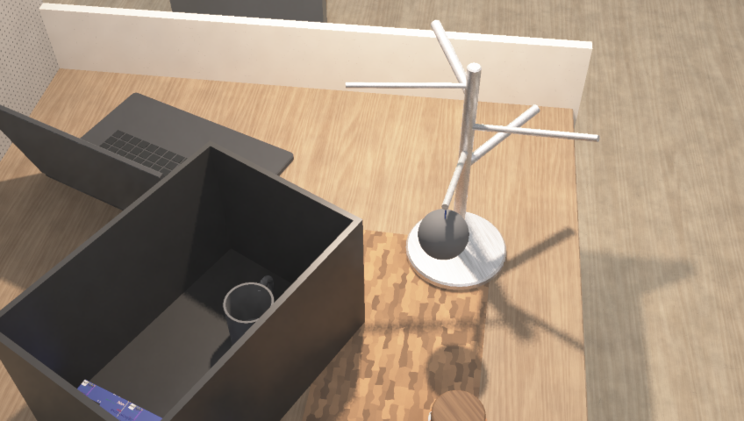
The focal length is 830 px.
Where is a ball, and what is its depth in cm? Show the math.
Location: (443, 234)
Opposite edges: (425, 216), (460, 251)
Size in the image = sqrt((460 - 425)**2 + (251 - 216)**2) = 49 px
True size ~ 6.3 cm
Depth = focal length * true size / size in the image = 830 * 6.3 / 49 = 106.7 cm
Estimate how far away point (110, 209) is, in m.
1.37
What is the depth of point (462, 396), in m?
1.01
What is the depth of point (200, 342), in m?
1.18
